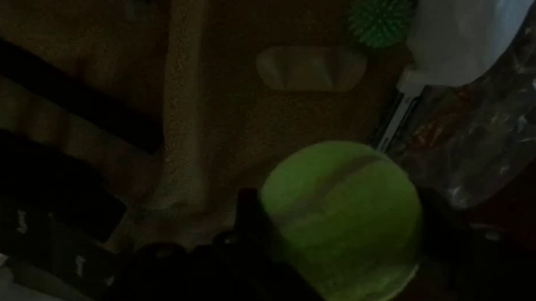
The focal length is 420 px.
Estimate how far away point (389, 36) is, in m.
0.259
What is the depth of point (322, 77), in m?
0.285
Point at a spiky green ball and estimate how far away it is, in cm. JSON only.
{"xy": [382, 15], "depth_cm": 25.4}
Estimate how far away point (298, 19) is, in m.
0.286
